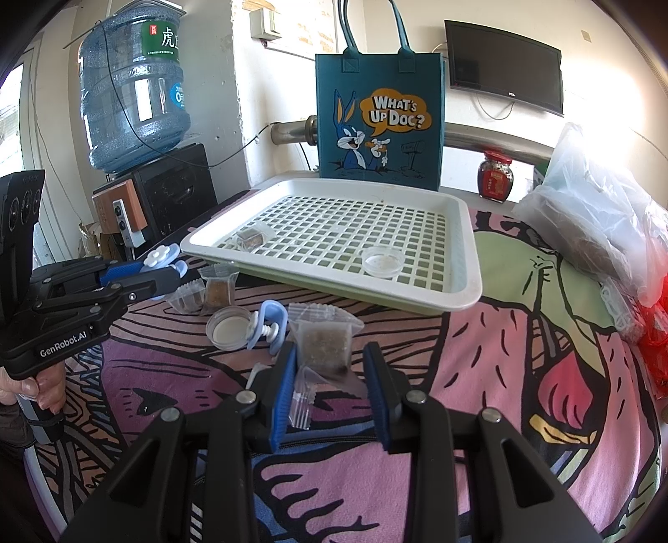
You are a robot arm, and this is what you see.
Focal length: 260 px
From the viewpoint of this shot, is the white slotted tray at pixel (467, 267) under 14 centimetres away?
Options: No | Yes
No
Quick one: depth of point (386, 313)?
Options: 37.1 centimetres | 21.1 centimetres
21.1 centimetres
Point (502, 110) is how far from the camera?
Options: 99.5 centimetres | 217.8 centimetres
99.5 centimetres
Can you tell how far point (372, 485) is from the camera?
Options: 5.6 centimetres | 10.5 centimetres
10.5 centimetres
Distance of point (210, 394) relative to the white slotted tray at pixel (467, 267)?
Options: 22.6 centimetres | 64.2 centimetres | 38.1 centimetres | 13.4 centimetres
22.6 centimetres
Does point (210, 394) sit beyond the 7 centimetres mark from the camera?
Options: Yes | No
Yes
